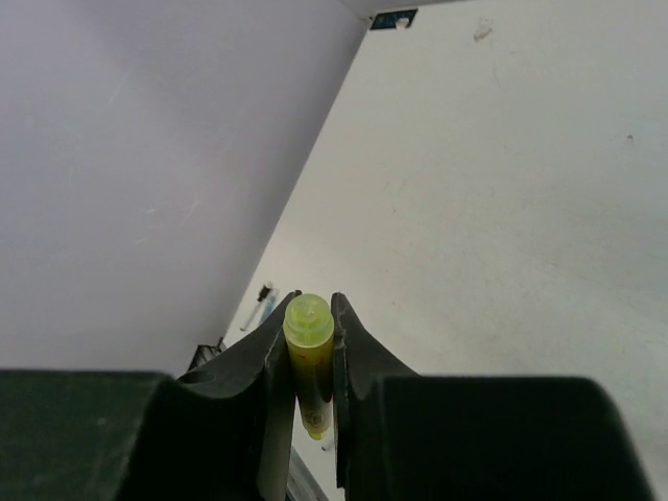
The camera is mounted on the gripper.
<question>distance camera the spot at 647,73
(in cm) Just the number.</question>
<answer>39.3</answer>
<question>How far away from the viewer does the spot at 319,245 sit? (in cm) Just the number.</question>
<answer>68.6</answer>
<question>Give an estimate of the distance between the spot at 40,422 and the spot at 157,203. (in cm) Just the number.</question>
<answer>75.4</answer>
